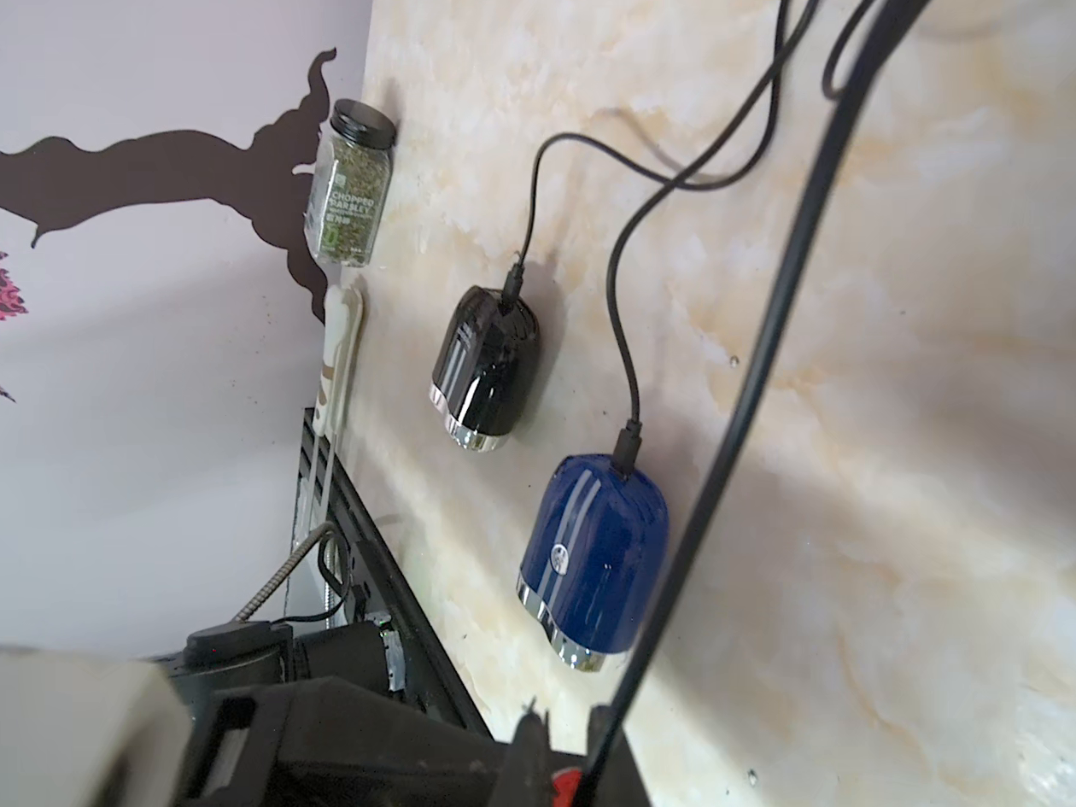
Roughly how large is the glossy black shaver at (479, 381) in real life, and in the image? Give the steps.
Real span ≈ 7.3 cm
Endpoints: (459, 443), (512, 288)
Span in pixels = sqrt((512 - 459)^2 + (443 - 288)^2) = 164 px
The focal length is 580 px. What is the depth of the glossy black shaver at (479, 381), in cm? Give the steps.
Distance = focal length * real span / span in pixels = 580 * 7.3 / 164 = 25.8 cm
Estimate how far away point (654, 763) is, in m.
0.220
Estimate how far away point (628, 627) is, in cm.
20.7
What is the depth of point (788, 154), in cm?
17.5
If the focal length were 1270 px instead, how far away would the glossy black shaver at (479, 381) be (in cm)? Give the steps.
Distance = focal length * real span / span in pixels = 1270 * 7.3 / 164 = 56.5 cm
